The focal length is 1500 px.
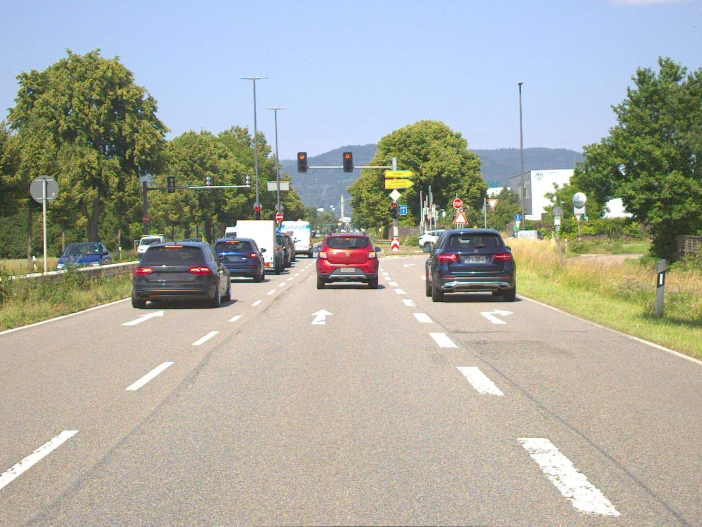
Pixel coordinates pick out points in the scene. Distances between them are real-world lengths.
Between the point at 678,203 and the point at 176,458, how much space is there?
57933 mm

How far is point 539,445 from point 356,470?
170 centimetres

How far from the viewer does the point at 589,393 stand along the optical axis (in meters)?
14.2

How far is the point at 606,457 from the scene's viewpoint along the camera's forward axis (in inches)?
400

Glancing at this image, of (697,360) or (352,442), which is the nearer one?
(352,442)

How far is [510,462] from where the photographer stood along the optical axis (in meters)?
10.0

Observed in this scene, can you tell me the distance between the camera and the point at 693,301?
28.8 metres

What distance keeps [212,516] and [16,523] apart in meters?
1.02

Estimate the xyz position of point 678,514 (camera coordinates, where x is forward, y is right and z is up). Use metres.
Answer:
(8.27, 1.80, -1.37)

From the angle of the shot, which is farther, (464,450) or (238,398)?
(238,398)

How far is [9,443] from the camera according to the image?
1090cm

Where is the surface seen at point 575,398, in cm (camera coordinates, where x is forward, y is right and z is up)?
(1385, 207, -124)

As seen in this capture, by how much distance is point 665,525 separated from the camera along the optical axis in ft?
25.6

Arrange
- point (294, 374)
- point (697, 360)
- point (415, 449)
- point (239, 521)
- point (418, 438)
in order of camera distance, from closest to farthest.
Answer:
point (239, 521)
point (415, 449)
point (418, 438)
point (294, 374)
point (697, 360)

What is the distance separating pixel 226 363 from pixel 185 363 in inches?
18.5

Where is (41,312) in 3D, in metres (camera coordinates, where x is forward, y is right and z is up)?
(26.51, -5.43, -0.84)

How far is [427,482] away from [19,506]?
2.45 meters

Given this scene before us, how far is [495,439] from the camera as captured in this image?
36.3 ft

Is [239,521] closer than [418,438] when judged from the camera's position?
Yes

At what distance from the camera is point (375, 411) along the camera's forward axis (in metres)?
12.9

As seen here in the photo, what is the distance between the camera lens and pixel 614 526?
25.6 feet

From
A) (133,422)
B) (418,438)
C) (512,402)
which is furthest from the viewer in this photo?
(512,402)

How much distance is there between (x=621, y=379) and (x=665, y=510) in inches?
296
